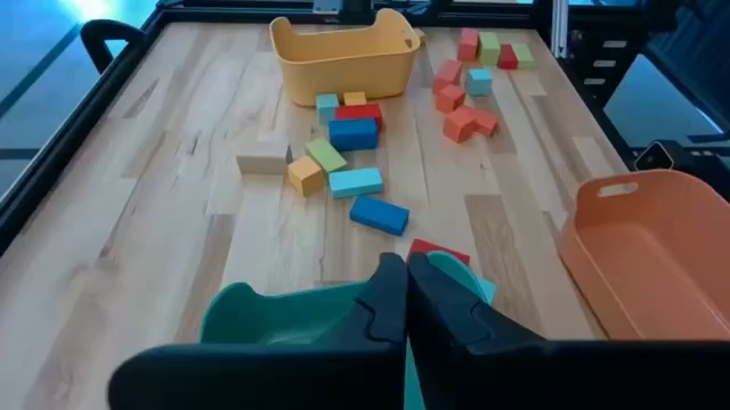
If the items were listed from top to bottom as they appear in the image, would the green block seen at (323, 153) come before the red block seen at (419, 243)? yes
If horizontal pixel positions are counted from the image's left edge, is the red block seen at (419, 243)'s value smaller or larger than the gripper's? larger
